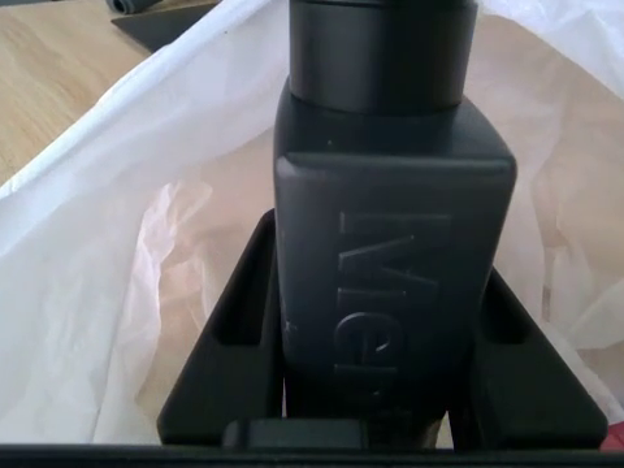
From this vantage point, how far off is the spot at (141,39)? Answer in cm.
42.3 centimeters
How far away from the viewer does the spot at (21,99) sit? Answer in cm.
32.8 centimeters
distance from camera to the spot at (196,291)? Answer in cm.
14.9 centimeters
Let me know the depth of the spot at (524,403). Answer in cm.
6.5 centimeters
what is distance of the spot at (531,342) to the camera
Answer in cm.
7.6 centimeters
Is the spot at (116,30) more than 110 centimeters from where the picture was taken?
no
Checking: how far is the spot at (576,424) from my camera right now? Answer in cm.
6.2 centimeters
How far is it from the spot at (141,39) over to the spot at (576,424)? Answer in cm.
47.1 centimeters
